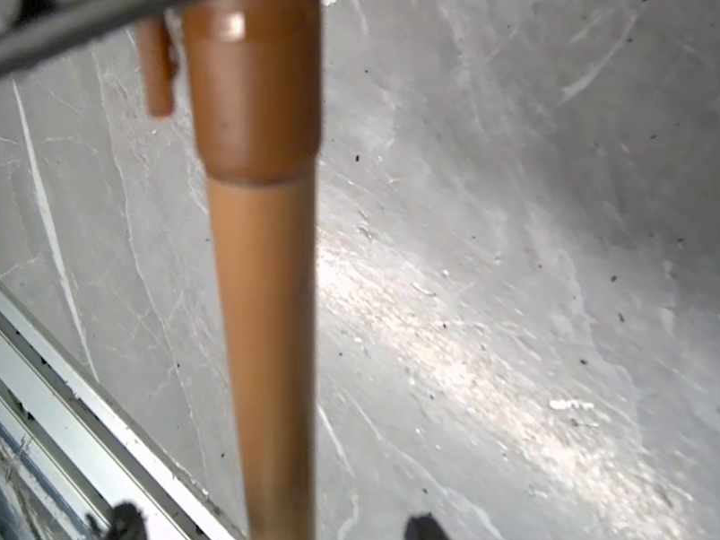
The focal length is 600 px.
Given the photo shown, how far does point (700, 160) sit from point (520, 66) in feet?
0.17

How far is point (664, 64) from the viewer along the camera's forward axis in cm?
17.3

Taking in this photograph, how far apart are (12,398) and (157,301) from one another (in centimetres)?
11.6

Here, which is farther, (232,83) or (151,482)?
(151,482)

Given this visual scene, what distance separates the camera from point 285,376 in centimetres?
7.3

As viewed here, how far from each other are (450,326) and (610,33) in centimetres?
9.4

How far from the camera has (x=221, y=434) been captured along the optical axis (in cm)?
25.1

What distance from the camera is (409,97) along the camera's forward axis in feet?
0.65

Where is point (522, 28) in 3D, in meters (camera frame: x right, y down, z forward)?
(0.047, -0.068, 0.183)

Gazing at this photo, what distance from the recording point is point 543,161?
18.8 cm

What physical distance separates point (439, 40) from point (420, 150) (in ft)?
0.11

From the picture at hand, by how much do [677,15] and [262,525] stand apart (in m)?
0.16

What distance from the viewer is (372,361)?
220mm

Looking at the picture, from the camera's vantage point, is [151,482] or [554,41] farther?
[151,482]

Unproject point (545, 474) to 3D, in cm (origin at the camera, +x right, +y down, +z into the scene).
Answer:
(5.5, 5.8, 20.6)

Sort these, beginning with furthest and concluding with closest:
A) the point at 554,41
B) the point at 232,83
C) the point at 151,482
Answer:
the point at 151,482 > the point at 554,41 > the point at 232,83

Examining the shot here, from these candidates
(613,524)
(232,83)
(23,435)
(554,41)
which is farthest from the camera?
(23,435)

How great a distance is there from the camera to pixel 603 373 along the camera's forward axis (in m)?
0.19

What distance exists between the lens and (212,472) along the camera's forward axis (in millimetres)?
256

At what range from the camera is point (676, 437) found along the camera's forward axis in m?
0.19

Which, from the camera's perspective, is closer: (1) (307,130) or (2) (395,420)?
(1) (307,130)

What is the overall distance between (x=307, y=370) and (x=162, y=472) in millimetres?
219

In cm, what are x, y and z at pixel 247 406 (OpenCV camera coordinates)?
(-1.4, 1.5, 7.5)
